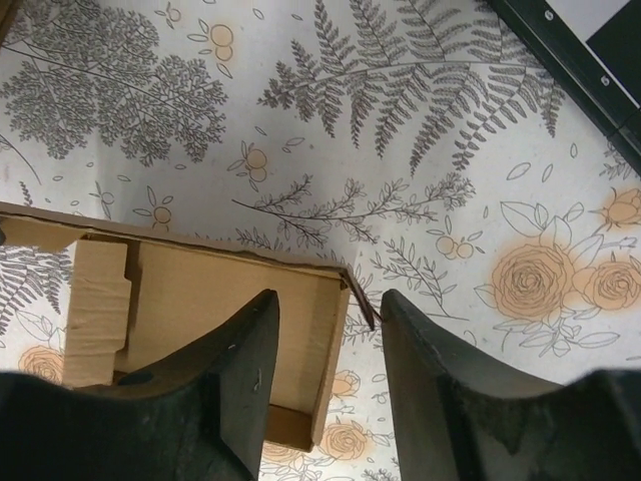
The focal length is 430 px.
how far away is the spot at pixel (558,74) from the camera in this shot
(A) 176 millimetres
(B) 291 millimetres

(A)

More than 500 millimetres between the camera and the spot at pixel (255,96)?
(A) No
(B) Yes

(A)

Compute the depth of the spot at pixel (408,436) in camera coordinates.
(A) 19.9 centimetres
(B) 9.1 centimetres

(B)

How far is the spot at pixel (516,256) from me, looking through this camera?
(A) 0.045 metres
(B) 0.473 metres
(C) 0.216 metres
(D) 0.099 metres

(C)

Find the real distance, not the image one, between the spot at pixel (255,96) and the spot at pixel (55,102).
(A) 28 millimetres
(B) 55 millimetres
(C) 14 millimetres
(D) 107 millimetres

(D)

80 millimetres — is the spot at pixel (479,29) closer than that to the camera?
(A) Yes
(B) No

(B)

